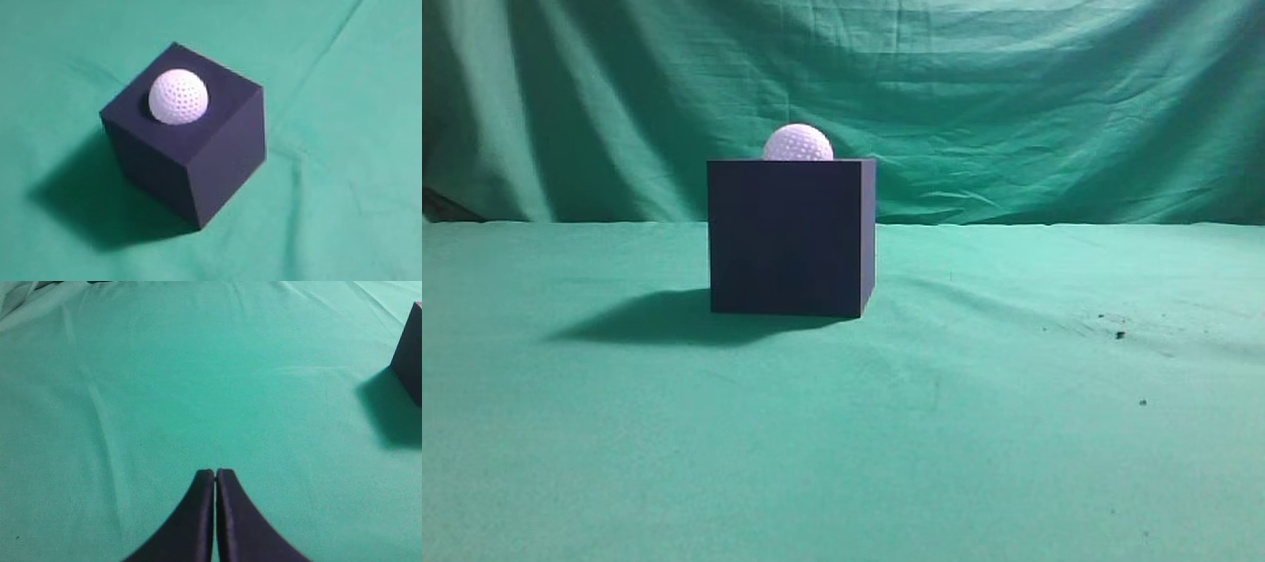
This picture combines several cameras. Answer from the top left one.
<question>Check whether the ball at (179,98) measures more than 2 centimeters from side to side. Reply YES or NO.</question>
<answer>YES</answer>
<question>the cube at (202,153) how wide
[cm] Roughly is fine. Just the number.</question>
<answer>11</answer>
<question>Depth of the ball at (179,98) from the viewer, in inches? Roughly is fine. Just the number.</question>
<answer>16</answer>
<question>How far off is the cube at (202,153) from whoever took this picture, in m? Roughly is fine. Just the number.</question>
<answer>0.39</answer>
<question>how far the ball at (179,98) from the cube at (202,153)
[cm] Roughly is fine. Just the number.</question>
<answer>4</answer>
